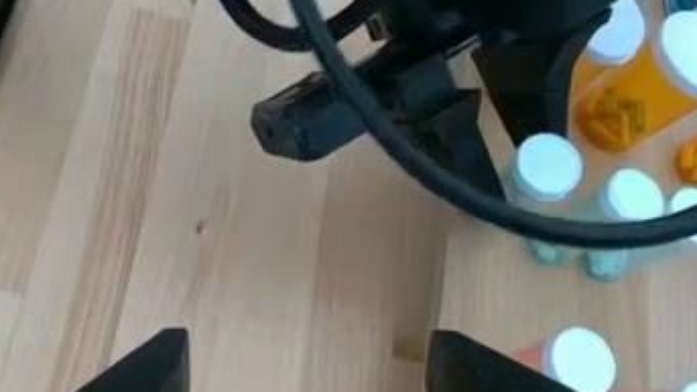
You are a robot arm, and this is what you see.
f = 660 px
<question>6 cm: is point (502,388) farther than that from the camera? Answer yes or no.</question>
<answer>yes</answer>
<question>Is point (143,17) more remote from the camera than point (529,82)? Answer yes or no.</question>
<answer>yes</answer>
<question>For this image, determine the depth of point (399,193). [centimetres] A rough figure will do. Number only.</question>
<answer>39</answer>
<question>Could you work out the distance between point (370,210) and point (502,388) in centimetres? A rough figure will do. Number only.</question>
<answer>29</answer>
